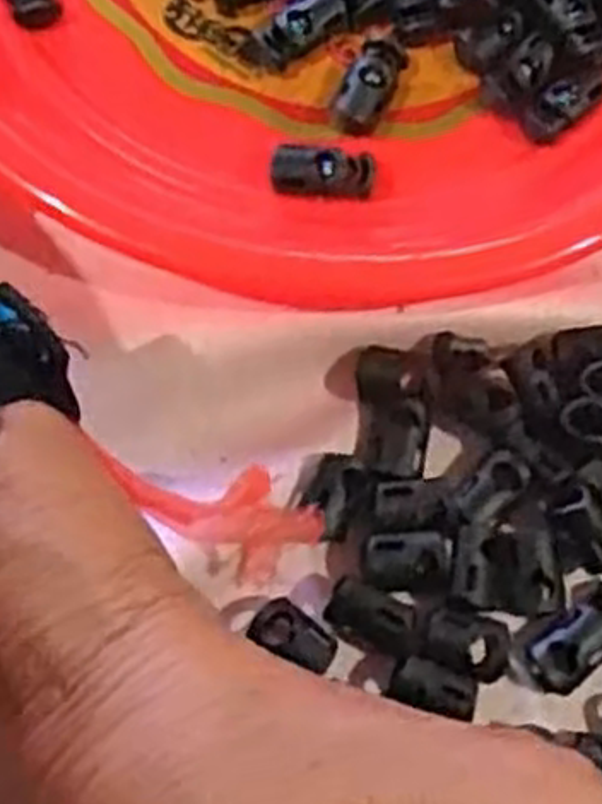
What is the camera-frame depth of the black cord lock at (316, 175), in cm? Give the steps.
Edges: (269, 169), (376, 175)
Actual size parallel to the image plane ~ 2.8 cm
Apparent size = sqrt((376 - 269)**2 + (175 - 169)**2) = 107 px
Focal length ~ 1180 px
Depth = focal length * actual size / apparent size = 1180 * 2.8 / 107 = 30.9 cm
